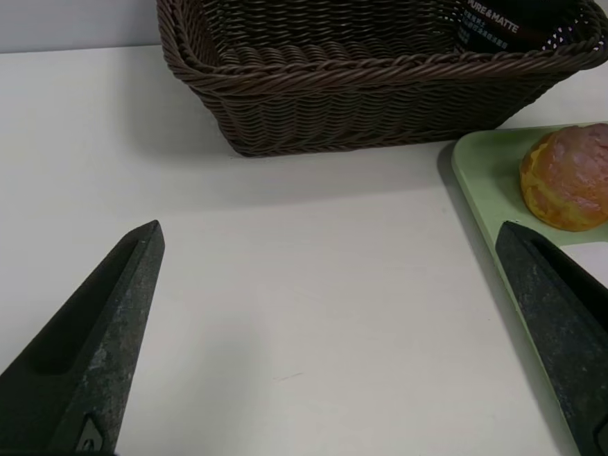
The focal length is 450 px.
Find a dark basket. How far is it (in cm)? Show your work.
Position in the image: (376, 91)
Opposite edges: (177, 78), (567, 78)
Size in pixels = 567 - 177 = 390 px
Real size ~ 25.0 cm
Distance from the camera = focal length * real size / size in pixels = 450 * 25.0 / 390 = 28.8 cm
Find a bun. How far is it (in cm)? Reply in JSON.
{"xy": [582, 174], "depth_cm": 28.9}
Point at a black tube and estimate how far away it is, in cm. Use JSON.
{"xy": [491, 28], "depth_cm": 30.8}
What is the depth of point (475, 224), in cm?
32.3
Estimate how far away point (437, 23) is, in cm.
42.9
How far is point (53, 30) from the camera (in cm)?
40.8
